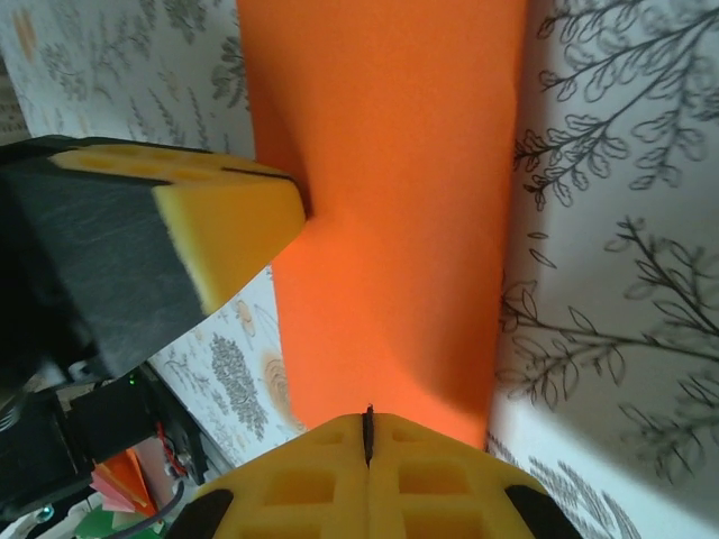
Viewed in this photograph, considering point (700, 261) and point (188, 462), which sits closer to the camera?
point (700, 261)

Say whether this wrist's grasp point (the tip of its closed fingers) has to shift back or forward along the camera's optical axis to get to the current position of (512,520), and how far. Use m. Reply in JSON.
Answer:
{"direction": "back", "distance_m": 0.039}

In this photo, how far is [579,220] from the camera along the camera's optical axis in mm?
75

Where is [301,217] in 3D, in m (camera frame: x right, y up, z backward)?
(-0.018, 0.015, -0.128)

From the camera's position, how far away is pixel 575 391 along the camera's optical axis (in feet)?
0.283

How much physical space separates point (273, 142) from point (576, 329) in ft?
0.326

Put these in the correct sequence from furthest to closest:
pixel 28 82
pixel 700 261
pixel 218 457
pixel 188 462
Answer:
pixel 28 82 > pixel 188 462 > pixel 218 457 > pixel 700 261

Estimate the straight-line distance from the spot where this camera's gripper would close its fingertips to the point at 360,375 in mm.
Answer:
45

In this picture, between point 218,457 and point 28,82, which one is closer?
point 218,457

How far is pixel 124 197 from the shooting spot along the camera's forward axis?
0.326ft

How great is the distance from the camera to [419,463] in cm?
7.0

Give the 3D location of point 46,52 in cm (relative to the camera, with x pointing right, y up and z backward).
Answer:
(-23.0, 15.8, -31.6)

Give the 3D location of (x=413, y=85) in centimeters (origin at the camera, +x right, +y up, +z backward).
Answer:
(1.0, 3.8, -9.0)

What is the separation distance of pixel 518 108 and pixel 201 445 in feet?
1.204

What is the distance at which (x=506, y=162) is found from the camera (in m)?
0.081

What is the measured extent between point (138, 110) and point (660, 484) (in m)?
0.243

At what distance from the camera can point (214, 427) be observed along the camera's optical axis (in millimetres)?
309

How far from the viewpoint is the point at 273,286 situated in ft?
0.552

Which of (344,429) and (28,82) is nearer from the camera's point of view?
(344,429)

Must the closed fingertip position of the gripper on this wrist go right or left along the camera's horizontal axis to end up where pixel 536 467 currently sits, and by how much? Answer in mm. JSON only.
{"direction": "right", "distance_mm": 39}

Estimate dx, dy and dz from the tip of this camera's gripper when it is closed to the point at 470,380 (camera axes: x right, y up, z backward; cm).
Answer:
(2.4, 0.9, -1.1)

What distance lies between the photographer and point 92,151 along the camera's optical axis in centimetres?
12.3

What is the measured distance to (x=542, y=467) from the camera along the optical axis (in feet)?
0.324

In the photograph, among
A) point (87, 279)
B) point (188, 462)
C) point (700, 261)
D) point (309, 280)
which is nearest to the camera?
point (700, 261)

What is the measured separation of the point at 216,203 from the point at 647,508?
112 millimetres

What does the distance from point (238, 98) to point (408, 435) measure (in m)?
0.118
